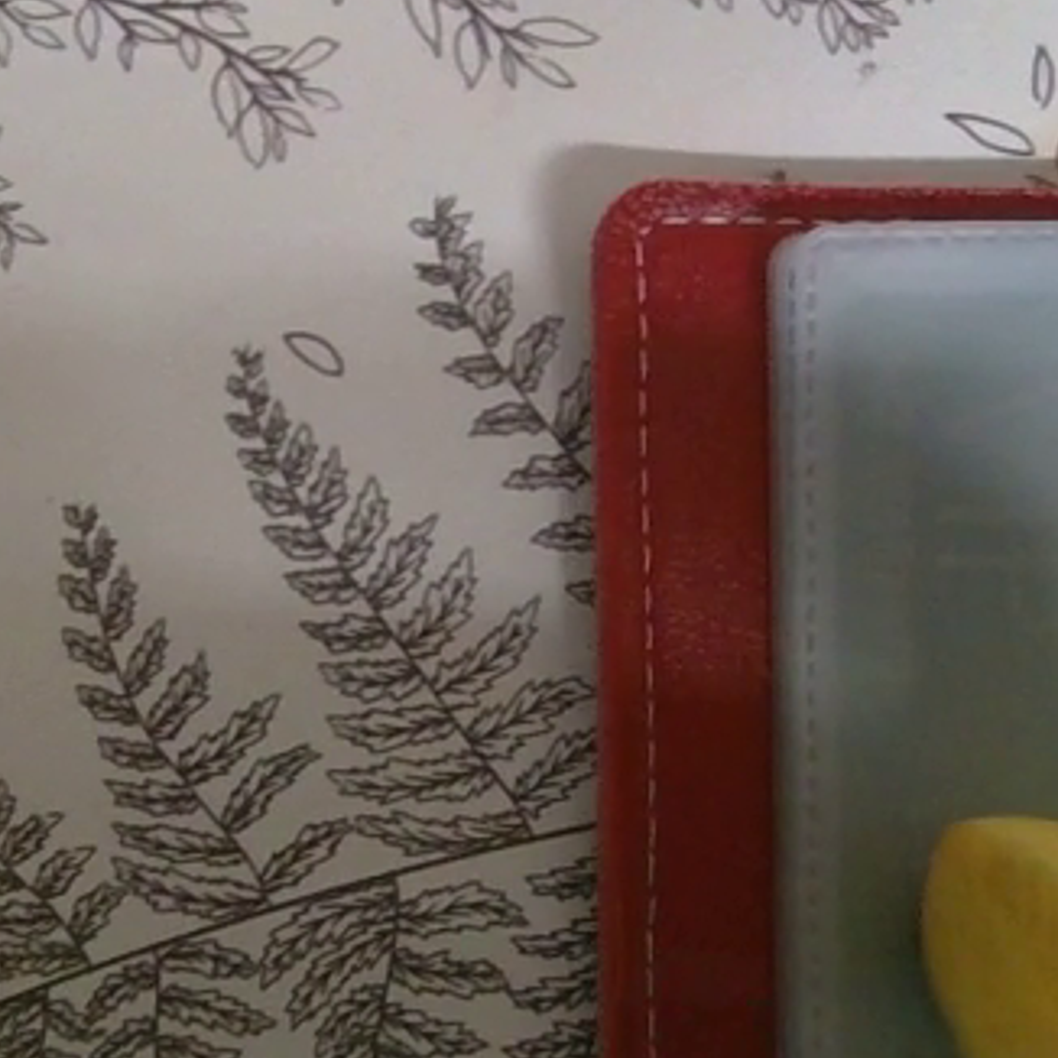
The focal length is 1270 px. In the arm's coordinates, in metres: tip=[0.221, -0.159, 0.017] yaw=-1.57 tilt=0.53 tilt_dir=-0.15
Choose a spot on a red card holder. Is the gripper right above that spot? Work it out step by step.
Red card holder: pixel (686, 248)
Spot straight below the gripper: (385, 850)
Error right in the image ≈ 0.023 m
Error up in the image ≈ 0.046 m
Image right, in the arm's axes = (cos(yaw), sin(yaw)) = (cos(-1.57), sin(-1.57)) = (0.001, -1.000)
Image up, in the arm's axes = (-sin(yaw), cos(yaw)) = (1.000, 0.001)
Move = error right × image right + error up × image up = 0.023 × (0.001, -1.000) + 0.046 × (1.000, 0.001) = (0.046, -0.023) m
Goal = tip + move = (0.221, -0.159) + (0.046, -0.023) = (0.267, -0.182) m
Length of the move = √(0.046² + (-0.023)²) = 0.051 m
Lined up (within 0.02 m)? 0.051 ≥ 0.02, so no
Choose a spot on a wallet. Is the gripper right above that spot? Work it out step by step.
Wallet: pixel (757, 757)
Spot straight below the gripper: (385, 850)
Error right in the image ≈ 0.027 m
Error up in the image ≈ 0.008 m
Image right, in the arm's axes = (cos(yaw), sin(yaw)) = (cos(-1.57), sin(-1.57)) = (0.001, -1.000)
Image up, in the arm's axes = (-sin(yaw), cos(yaw)) = (1.000, 0.001)
Move = error right × image right + error up × image up = 0.027 × (0.001, -1.000) + 0.008 × (1.000, 0.001) = (0.008, -0.027) m
Goal = tip + move = (0.221, -0.159) + (0.008, -0.027) = (0.229, -0.186) m
Length of the move = √(0.008² + (-0.027)²) = 0.028 m
Lined up (within 0.02 m)? 0.028 ≥ 0.02, so no
